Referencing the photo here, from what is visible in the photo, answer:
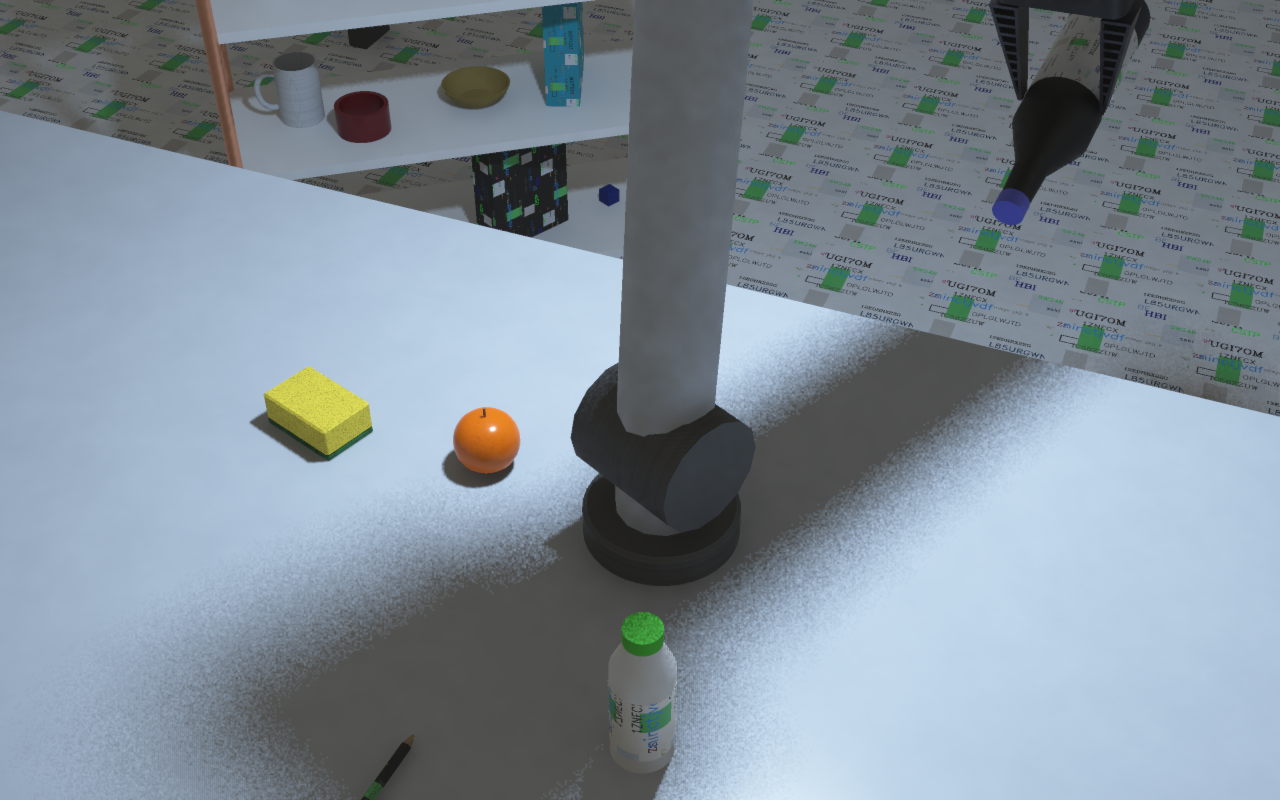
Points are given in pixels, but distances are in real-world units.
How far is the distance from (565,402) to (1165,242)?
170.0 cm

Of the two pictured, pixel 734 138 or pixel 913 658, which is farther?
pixel 913 658

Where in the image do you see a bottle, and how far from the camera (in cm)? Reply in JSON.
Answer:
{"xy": [1059, 111], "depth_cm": 139.5}

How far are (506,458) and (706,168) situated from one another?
40.6 centimetres

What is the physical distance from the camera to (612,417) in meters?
1.215

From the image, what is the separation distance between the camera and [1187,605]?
1248 mm

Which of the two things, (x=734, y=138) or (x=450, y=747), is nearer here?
(x=734, y=138)

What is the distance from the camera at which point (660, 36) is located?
38.85 inches

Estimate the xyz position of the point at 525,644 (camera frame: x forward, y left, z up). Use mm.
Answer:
(1215, 93, -199)

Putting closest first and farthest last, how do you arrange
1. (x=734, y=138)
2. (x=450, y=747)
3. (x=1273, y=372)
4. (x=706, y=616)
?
(x=734, y=138), (x=450, y=747), (x=706, y=616), (x=1273, y=372)

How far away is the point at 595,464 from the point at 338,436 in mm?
275

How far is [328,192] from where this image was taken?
1.732 metres

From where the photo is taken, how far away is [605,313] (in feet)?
5.102

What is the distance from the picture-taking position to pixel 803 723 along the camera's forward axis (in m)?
1.155

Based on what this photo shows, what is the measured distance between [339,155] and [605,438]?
1409 mm

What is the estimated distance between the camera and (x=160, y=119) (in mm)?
3094

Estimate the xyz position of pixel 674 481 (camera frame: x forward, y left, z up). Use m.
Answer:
(1.179, -0.027, -0.064)

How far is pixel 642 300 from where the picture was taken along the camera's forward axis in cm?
111.9
